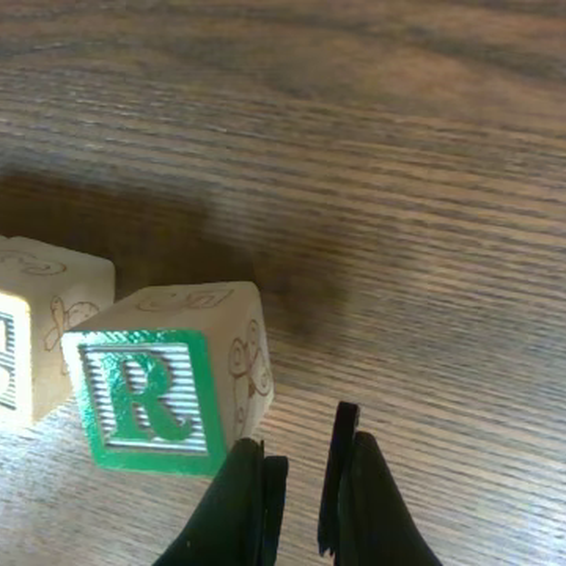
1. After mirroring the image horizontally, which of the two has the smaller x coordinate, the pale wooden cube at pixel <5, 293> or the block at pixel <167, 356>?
The block
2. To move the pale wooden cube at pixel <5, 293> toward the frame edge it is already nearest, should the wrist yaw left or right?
Right
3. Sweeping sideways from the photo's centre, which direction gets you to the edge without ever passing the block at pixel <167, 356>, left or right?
Right
